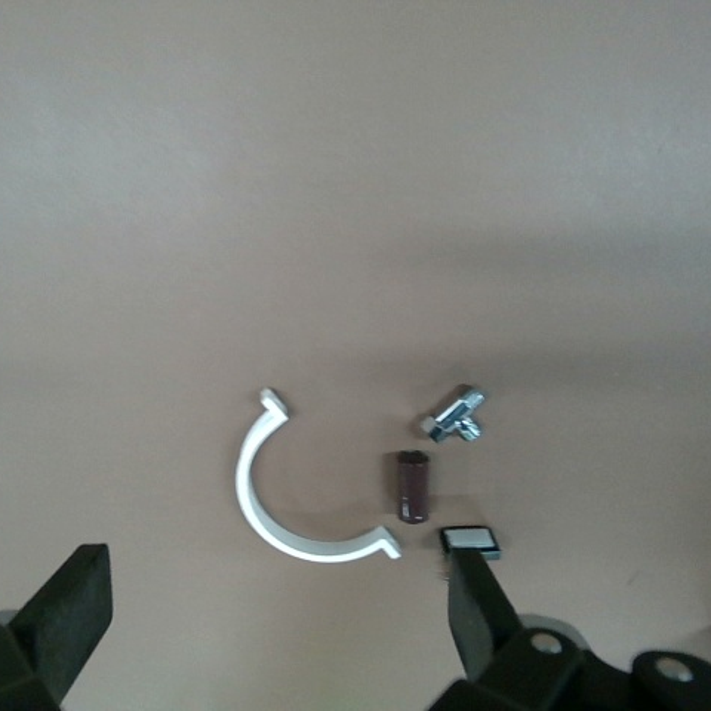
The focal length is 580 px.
Looking down the gripper's axis, the fingertips are behind the white C-shaped clip located at [262, 525] by 362 mm.
With respect to the gripper tips, the lateral displacement of the white C-shaped clip located at [262, 525] is 40 mm to the left.
